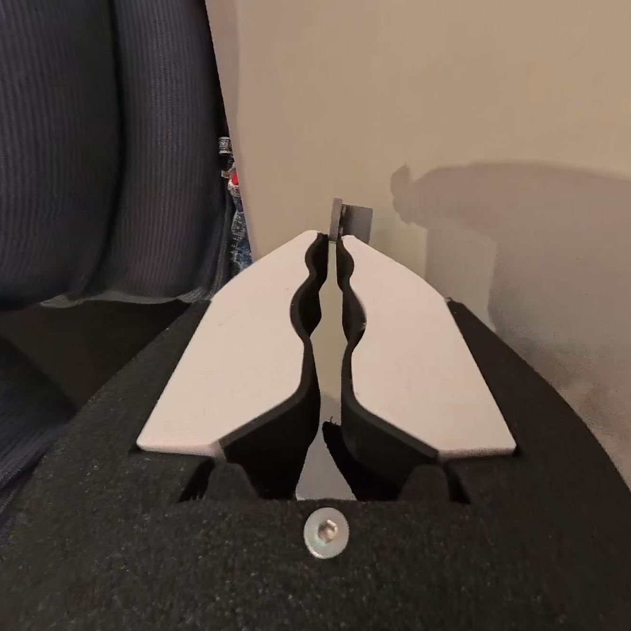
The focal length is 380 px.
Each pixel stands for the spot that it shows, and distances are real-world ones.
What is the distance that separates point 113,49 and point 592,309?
311 millimetres

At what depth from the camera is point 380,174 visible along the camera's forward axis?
15.8 cm

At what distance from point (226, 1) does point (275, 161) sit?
0.381ft

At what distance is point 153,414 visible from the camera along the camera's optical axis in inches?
2.84

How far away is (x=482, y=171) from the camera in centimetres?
12.0

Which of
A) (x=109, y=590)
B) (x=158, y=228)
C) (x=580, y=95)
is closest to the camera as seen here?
(x=109, y=590)

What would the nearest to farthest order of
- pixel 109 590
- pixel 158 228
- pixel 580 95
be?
pixel 109 590, pixel 580 95, pixel 158 228

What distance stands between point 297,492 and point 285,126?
26.3cm

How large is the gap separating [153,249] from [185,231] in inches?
1.17

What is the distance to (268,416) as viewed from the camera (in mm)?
71

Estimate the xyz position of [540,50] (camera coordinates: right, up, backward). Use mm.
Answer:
(63, 75, -96)

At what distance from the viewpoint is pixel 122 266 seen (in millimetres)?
312

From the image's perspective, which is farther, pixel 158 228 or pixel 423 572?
pixel 158 228

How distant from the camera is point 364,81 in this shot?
0.152 m

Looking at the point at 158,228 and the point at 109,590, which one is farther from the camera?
the point at 158,228

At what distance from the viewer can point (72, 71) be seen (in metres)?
0.218

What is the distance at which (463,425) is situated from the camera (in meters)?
0.069

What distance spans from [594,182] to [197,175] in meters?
0.258

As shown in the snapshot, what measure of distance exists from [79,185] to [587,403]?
287 millimetres

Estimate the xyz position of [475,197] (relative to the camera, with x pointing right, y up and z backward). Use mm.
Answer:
(55, 41, -125)

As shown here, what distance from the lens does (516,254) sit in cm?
11.9

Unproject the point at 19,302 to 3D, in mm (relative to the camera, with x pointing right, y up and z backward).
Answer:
(-208, 12, -281)
